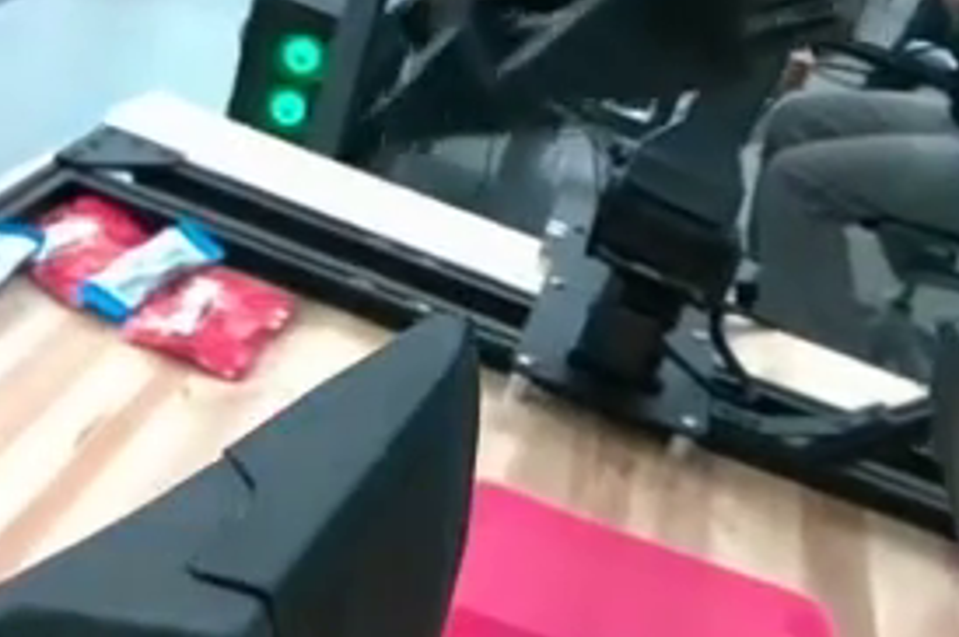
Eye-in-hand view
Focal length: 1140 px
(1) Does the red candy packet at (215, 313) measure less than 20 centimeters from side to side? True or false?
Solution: true
